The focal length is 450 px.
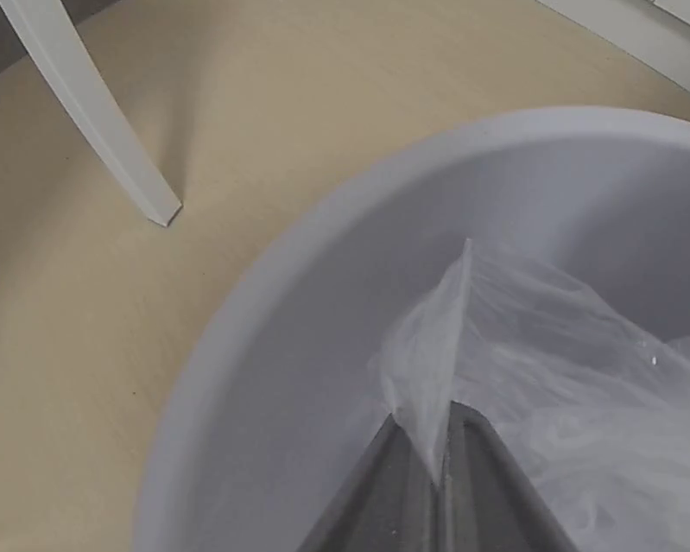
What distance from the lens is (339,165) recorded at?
410mm

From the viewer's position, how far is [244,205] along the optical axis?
15.80 inches

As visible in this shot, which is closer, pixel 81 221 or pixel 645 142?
pixel 645 142

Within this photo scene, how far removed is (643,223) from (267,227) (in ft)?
1.005

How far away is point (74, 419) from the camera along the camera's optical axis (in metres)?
0.336

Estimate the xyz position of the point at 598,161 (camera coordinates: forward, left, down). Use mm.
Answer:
(122, -79, -34)

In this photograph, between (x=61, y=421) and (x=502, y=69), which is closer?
(x=61, y=421)

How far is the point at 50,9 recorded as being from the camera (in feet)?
0.684

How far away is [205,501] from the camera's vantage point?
92 millimetres

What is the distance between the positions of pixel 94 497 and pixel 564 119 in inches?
15.11

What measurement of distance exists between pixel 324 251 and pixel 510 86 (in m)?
0.425

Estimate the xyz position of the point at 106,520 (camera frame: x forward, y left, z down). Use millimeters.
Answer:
(304, 177, 182)

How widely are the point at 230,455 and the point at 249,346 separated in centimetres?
2.5

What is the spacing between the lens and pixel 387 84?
44.9 cm

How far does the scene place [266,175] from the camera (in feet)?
1.353

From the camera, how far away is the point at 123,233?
1.315ft

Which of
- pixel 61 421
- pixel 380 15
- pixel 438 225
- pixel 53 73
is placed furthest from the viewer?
pixel 380 15

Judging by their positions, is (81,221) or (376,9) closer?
(81,221)

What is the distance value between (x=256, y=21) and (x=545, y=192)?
1.692ft

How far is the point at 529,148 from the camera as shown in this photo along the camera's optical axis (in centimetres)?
11.7

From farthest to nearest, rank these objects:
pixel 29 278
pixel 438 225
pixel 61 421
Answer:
pixel 29 278 > pixel 61 421 > pixel 438 225

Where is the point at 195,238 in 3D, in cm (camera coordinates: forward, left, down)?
(39.1, 13.1, -2.9)

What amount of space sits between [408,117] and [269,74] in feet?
0.557
